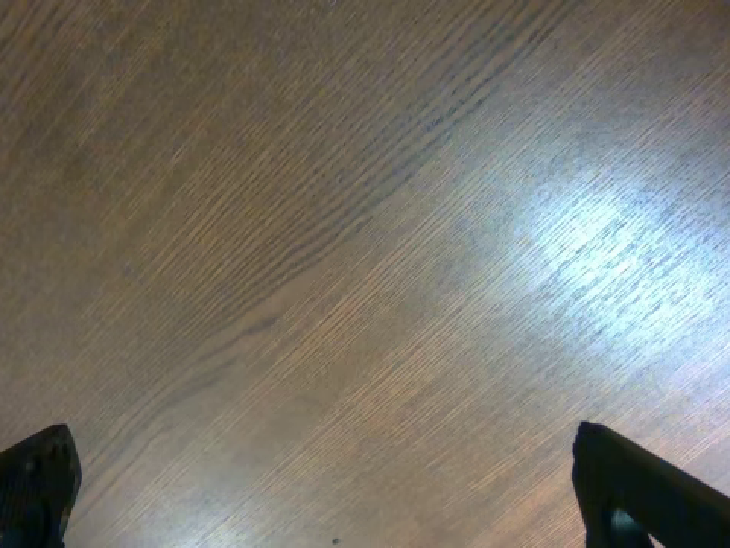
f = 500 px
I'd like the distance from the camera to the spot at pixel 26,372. around 0.266 meters
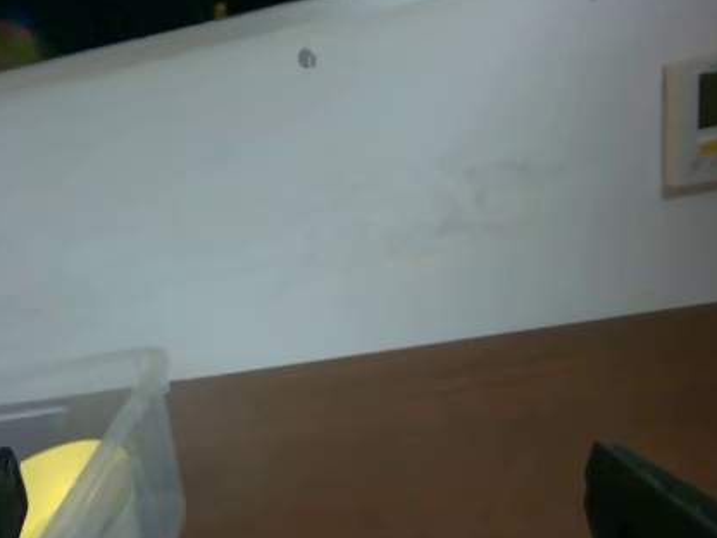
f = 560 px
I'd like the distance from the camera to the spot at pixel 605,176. around 0.583 meters
